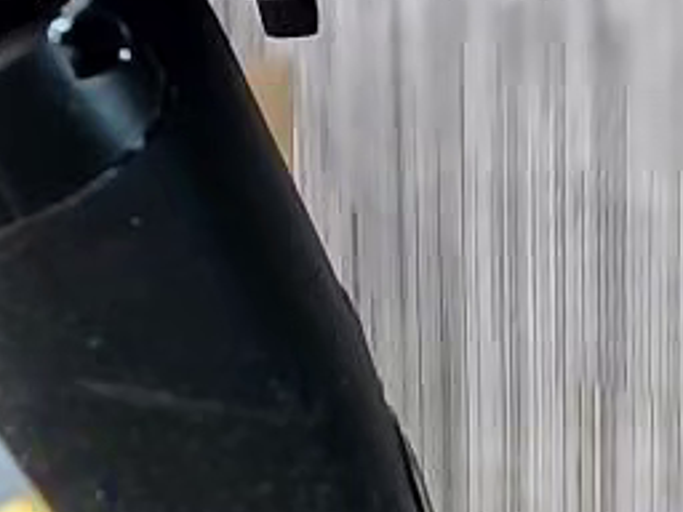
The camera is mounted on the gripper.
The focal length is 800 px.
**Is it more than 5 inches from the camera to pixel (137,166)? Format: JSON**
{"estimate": false}

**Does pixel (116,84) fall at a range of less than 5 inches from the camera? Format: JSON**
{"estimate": true}

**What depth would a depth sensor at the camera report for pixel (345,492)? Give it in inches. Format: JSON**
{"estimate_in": 3.4}

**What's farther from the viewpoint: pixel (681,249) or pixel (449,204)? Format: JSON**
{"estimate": "pixel (449,204)"}

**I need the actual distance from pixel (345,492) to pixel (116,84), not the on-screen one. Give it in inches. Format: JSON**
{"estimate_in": 1.9}

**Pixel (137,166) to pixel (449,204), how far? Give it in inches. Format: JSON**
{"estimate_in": 32.8}

